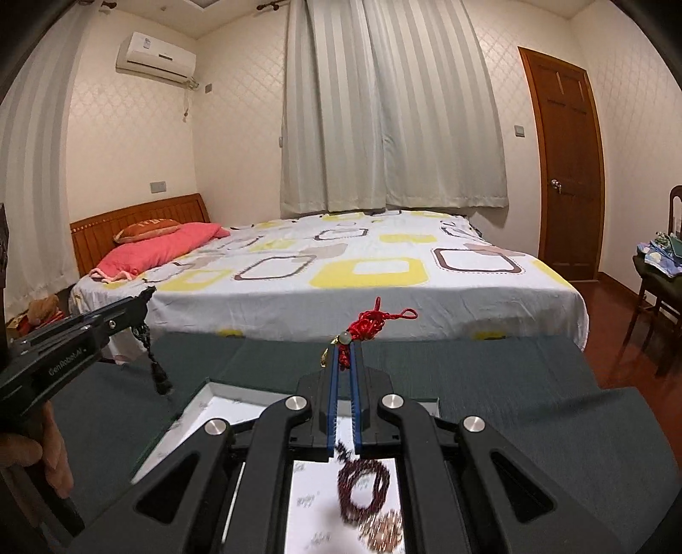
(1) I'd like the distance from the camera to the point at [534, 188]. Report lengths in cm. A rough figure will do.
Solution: 151 centimeters.
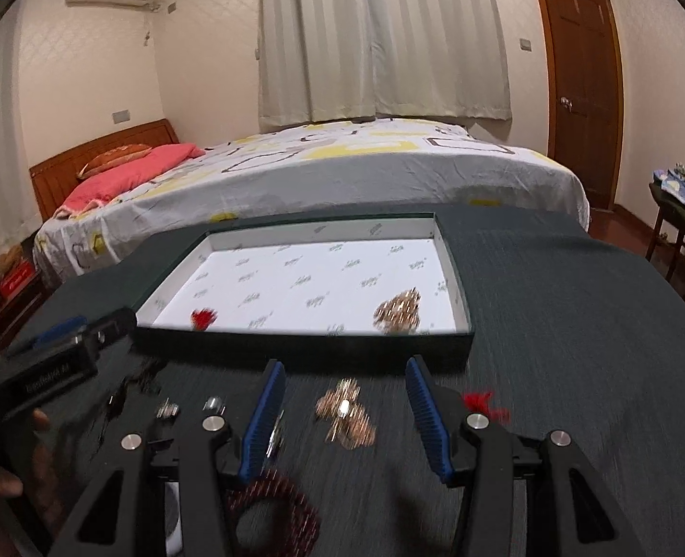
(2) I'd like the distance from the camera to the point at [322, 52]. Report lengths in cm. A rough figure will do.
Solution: 145 centimeters.
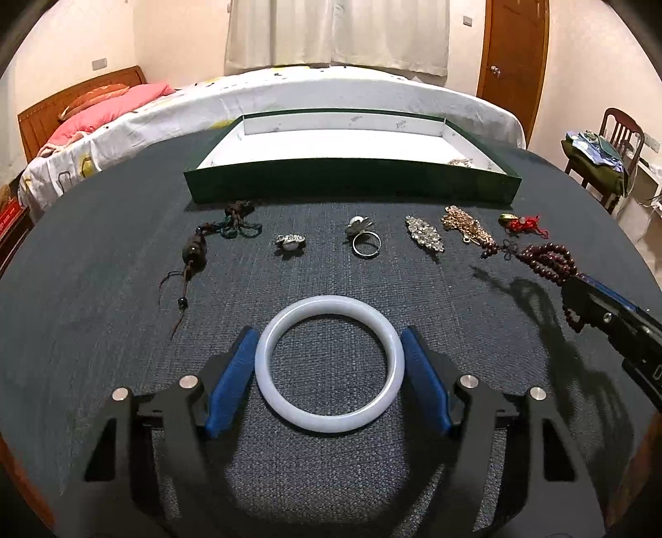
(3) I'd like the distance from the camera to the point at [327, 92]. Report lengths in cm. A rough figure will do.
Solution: 49 centimeters.
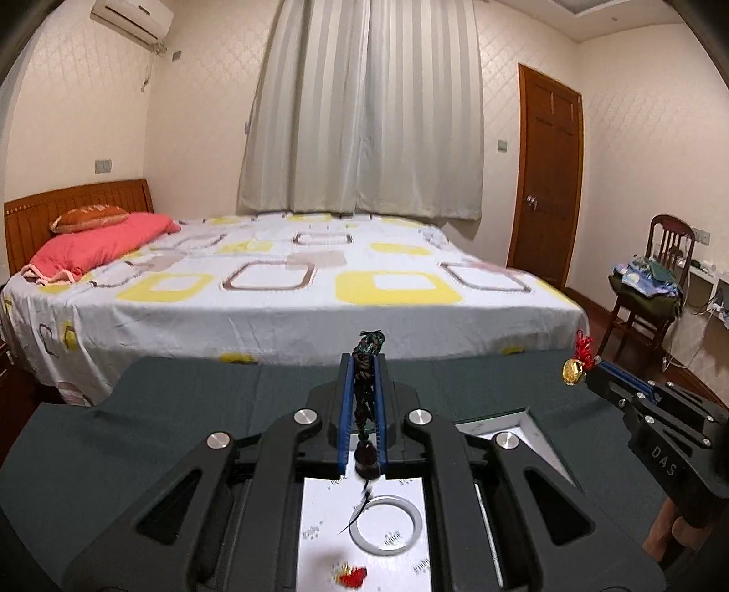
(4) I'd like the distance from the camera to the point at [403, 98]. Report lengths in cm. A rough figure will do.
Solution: 149 centimeters.
